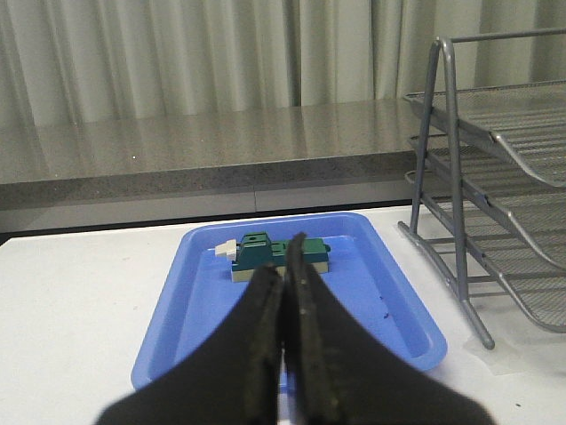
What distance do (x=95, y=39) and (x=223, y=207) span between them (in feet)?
2.792

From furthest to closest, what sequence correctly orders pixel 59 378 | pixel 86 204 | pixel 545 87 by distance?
pixel 86 204
pixel 545 87
pixel 59 378

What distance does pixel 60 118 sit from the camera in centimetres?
133.8

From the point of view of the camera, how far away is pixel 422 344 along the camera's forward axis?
0.382 m

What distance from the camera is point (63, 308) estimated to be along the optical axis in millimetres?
526

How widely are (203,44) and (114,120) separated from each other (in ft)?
1.182

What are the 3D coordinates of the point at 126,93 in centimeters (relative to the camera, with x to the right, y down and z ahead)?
(-47.7, -36.2, 132.1)

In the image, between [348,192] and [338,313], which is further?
[348,192]

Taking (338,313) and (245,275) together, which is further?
(245,275)

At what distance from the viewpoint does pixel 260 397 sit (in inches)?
2.72

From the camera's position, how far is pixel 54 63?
4.229 ft

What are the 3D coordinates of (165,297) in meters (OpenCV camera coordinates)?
(-0.126, 0.091, 0.475)

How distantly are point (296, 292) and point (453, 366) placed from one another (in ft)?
1.119

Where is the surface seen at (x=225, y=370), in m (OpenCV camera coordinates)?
(-0.009, 0.025, 0.072)

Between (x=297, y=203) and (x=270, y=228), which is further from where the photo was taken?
(x=297, y=203)

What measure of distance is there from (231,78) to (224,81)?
0.030 meters

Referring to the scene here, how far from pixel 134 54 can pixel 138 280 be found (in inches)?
36.20

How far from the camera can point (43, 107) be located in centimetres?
129.9

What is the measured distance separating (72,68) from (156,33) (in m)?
0.266

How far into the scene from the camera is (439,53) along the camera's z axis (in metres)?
0.450

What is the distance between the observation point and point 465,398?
0.213 ft

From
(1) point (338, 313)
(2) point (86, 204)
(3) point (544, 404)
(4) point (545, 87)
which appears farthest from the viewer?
(2) point (86, 204)

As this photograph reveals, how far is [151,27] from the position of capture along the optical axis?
50.37 inches
